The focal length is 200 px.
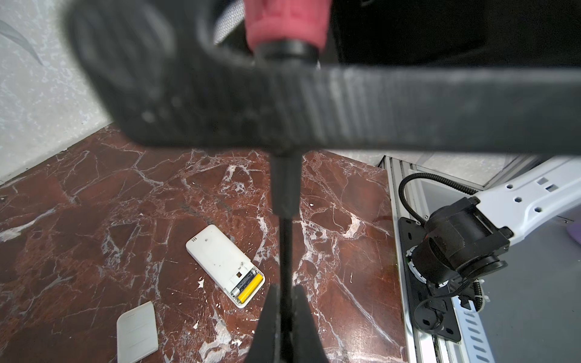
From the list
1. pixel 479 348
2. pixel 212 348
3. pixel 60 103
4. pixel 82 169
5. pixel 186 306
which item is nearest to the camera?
pixel 212 348

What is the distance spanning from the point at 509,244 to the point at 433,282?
5.08 inches

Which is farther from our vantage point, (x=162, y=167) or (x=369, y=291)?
(x=162, y=167)

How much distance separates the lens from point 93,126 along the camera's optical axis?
1.659 feet

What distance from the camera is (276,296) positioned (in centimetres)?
8.3

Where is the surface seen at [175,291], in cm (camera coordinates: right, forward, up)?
(-16.2, 29.1, -14.8)

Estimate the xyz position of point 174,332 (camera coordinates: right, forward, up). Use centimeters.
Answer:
(-14.7, 26.0, -18.2)

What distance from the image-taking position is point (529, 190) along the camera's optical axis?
25.0 centimetres

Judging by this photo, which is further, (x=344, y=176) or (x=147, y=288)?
(x=344, y=176)

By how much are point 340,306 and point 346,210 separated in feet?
0.607

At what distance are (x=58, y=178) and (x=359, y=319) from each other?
1.896 feet

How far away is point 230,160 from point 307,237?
0.250 meters

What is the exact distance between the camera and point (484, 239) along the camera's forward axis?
26.0 centimetres

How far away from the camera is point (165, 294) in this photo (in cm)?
28.7

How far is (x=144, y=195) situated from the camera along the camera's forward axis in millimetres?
386

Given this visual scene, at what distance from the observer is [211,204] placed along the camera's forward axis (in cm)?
39.7

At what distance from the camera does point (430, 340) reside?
0.303 m
